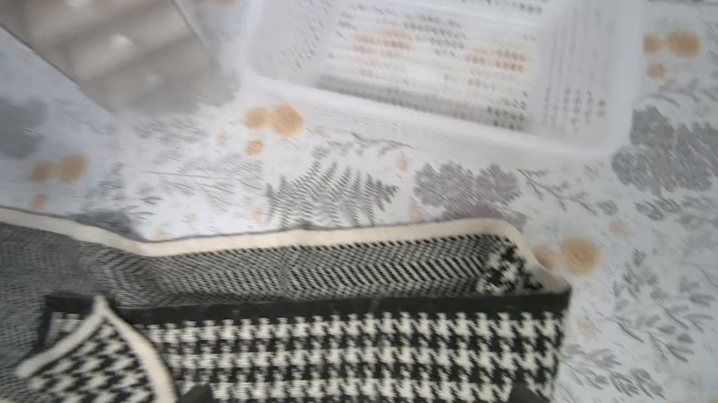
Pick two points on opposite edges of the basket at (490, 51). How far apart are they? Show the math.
Physical span ≈ 35.7 cm
Edges: (240, 58), (640, 58)
Span in pixels = 640 - 240 = 400 px
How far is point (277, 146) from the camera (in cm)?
37.8
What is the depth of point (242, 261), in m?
0.344
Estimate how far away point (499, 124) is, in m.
0.364
